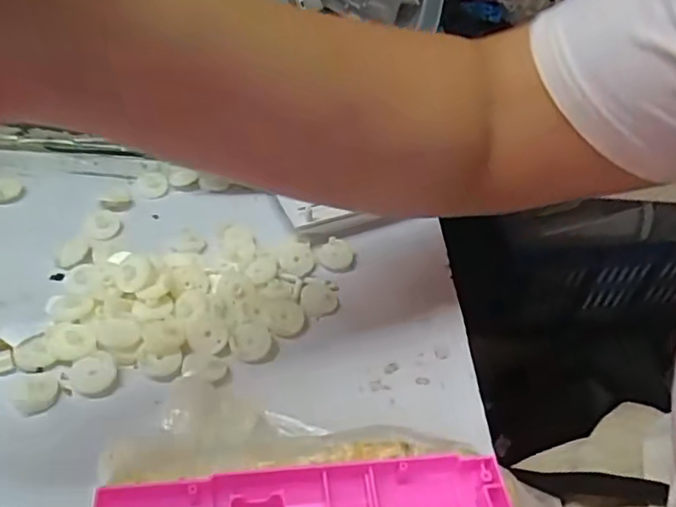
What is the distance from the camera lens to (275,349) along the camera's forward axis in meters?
0.341

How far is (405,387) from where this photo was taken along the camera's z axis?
33.3cm

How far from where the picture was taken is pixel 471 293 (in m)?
0.951

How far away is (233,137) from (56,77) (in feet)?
0.201

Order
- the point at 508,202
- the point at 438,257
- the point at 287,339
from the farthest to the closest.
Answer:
the point at 438,257
the point at 287,339
the point at 508,202

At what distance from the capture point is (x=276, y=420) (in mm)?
299

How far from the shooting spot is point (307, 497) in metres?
0.240

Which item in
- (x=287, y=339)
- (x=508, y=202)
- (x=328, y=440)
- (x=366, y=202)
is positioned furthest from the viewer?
(x=287, y=339)

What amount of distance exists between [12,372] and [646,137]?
0.328m

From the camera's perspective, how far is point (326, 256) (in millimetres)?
401

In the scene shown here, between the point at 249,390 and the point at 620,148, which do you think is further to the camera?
the point at 249,390

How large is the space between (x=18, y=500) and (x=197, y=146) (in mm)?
183

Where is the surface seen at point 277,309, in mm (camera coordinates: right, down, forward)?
(-36, 34, 354)

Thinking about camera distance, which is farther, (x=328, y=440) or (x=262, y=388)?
(x=262, y=388)

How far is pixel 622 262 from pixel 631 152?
0.763 m

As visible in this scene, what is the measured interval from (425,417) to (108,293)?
195 millimetres

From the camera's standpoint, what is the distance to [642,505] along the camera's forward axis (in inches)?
12.33

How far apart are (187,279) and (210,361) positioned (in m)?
0.057

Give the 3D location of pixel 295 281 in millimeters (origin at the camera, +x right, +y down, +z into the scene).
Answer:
(-27, 18, 381)

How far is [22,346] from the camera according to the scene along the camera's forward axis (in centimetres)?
31.5

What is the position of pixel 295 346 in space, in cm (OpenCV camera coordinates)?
(-2.5, 5.5, 34.7)

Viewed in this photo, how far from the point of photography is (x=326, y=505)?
239mm

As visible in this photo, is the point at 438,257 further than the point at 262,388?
Yes
